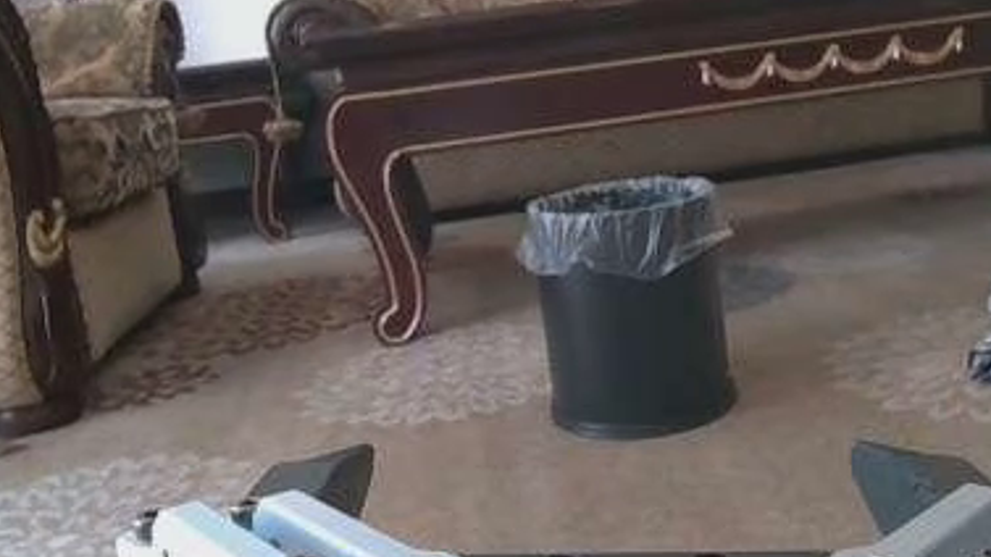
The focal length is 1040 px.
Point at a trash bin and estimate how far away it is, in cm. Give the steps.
Position in the image: (619, 253)
Opposite edges: (544, 322), (718, 297)
Size in pixels = √((718 - 544)² + (322 - 297)²) = 176 px
Real size ≈ 19.9 cm
Depth = focal length · real size / size in pixels = 1040 · 19.9 / 176 = 117.6 cm
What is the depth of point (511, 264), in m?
2.195
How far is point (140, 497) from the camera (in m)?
1.171
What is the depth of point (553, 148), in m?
2.743
